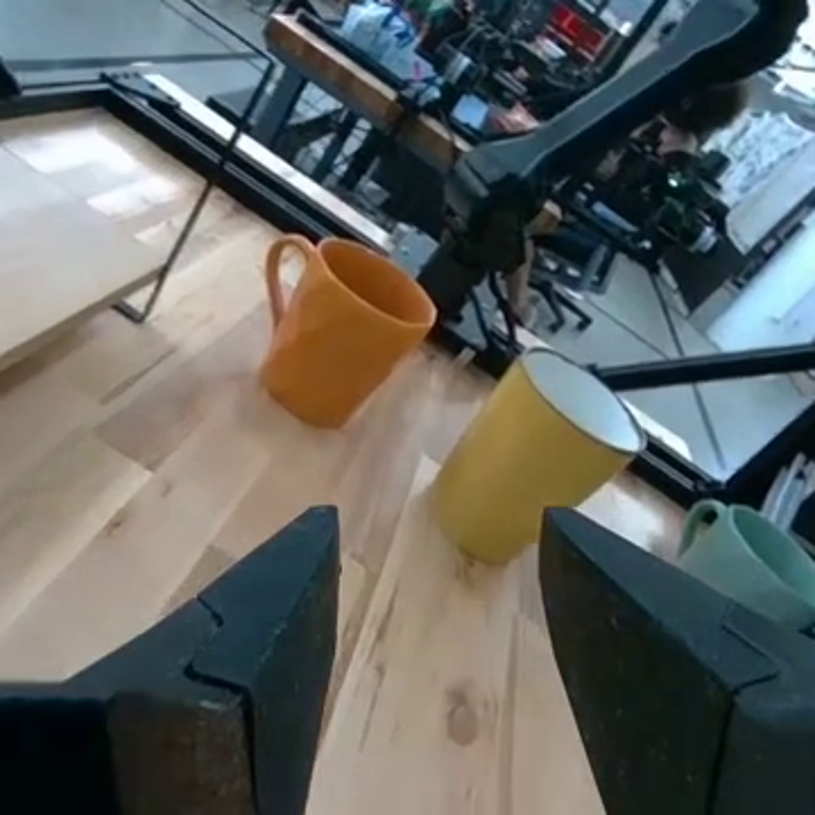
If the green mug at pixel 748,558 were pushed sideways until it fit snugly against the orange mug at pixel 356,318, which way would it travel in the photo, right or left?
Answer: left
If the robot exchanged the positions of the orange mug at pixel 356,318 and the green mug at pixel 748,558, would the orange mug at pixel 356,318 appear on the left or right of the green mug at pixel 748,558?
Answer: right
